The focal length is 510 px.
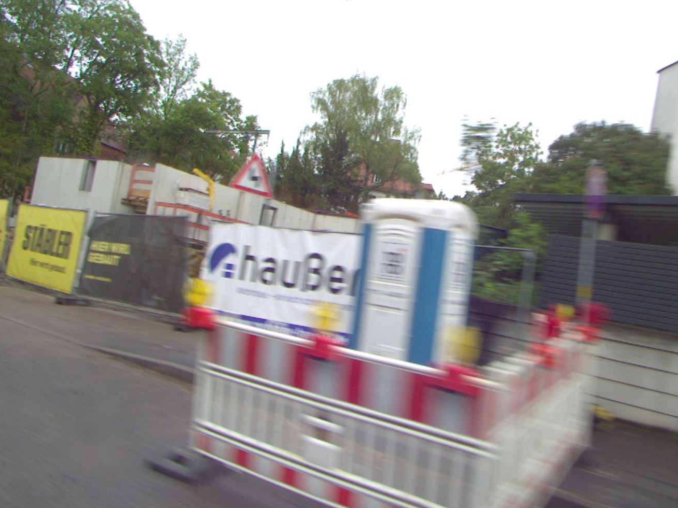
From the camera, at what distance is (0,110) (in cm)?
3413

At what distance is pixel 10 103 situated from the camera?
30.6 m

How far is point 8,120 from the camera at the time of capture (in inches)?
1235

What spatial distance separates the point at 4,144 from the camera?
29170mm
